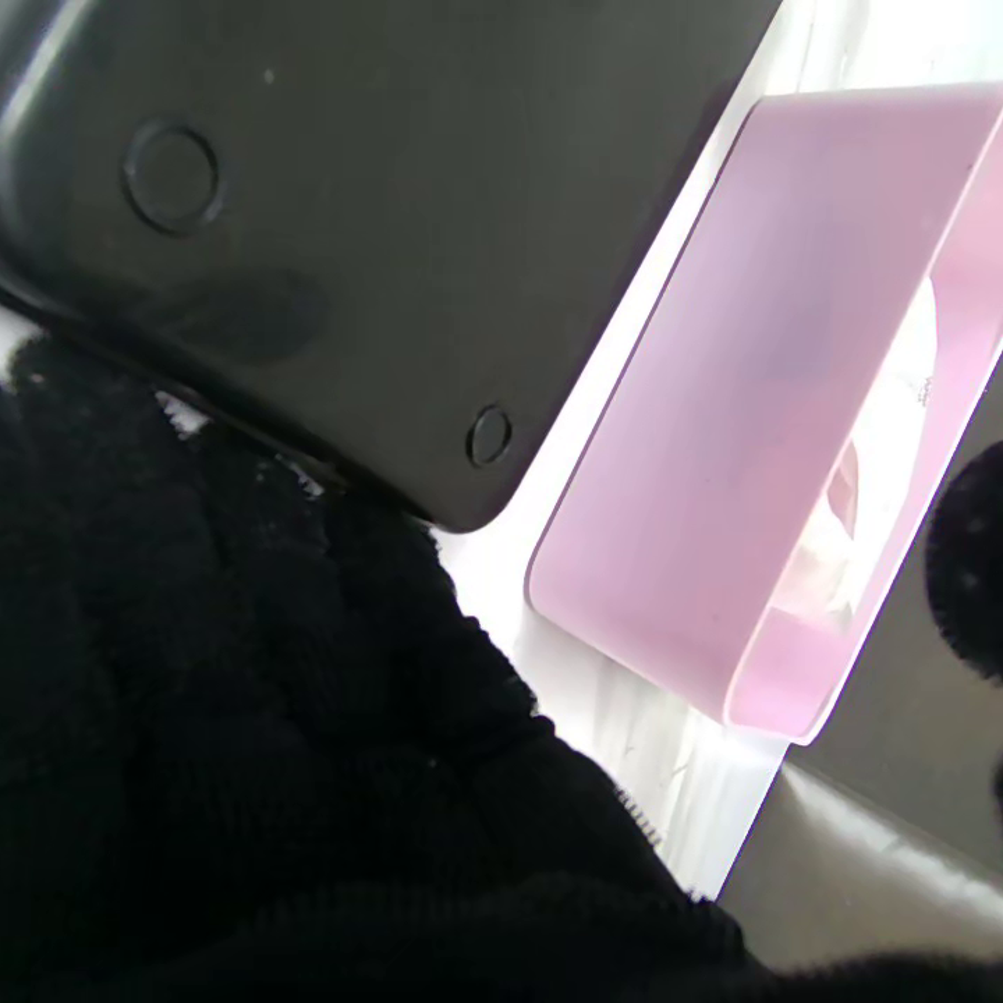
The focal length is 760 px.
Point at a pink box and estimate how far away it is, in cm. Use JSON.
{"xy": [868, 197], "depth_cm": 17.5}
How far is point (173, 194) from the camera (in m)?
0.079
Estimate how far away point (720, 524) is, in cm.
17.5
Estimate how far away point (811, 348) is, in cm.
17.3
